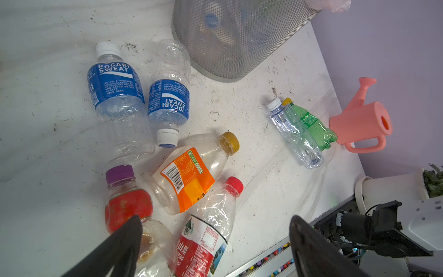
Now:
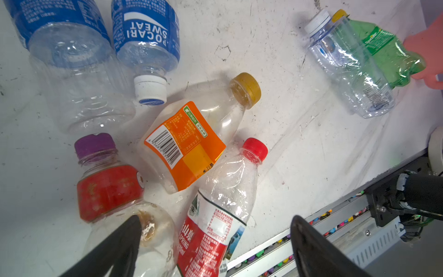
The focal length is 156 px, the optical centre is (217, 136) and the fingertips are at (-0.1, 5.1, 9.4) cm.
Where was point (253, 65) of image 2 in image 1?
[233, 125]
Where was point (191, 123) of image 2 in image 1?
[192, 162]
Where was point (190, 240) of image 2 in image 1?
[185, 253]
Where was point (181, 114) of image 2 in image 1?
[185, 155]
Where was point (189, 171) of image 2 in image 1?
[187, 198]
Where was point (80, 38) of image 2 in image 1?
[134, 104]
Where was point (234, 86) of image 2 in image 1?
[222, 140]
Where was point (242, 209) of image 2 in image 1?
[225, 229]
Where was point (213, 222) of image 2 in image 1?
[205, 236]
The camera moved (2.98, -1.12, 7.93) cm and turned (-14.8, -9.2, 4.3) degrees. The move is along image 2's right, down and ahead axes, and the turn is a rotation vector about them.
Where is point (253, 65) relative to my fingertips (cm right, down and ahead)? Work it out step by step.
Same point in image 1: (233, 125)
Lens distortion: small, but non-square pixels can throw off triangulation
Depth ≈ 23.6 cm
Right of the camera ≈ 5.4 cm
Down from the camera ≈ -10.0 cm
Offset = (right, down, depth) - fingertips = (5.4, -10.0, 23.6) - (-0.1, 5.1, 9.4) = (5.5, -15.1, 14.2) cm
Between the fingers? no
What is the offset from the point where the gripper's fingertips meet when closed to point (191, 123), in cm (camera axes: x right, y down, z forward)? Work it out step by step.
Same point in image 1: (192, 162)
Lens distortion: small
Without the rotation = (192, 162) rotated by (14.8, 9.2, -4.3) degrees = (218, 122)
Parallax in x = 218 - 191 = 27 px
Pixels from centre = 218 - 217 = 1 px
Depth = (focal length · move right - pixels from centre · move ahead) / parallax = (156 · 2.98 - 1 · 7.93) / 27 = (464.88 - 7.93) / 27 = 456.95 / 27 = 16.9 cm
Right of the camera = (x - centre x) · depth / focal length = (191 - 217) · 16.9 / 156 = -2.8 cm
Down from the camera = (y - centre y) · depth / focal length = (123 - 136) · 16.9 / 156 = -1.4 cm
Offset = (right, down, depth) - fingertips = (-2.8, -1.4, 16.9) - (-0.1, 5.1, 9.4) = (-2.7, -6.5, 7.5) cm
Between the fingers? no
